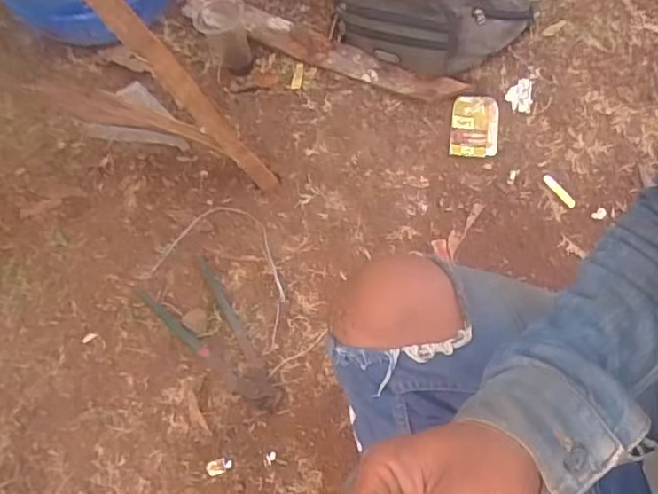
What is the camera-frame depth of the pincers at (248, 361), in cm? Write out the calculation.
Opposite edges: (200, 261), (280, 401)
True span parallel to the image plane ~ 19.6 cm
Apparent span = sqrt((280 - 200)**2 + (401 - 261)**2) = 161 px
Focal length ~ 570 px
Depth = focal length * true span / apparent span = 570 * 19.6 / 161 = 69.4 cm
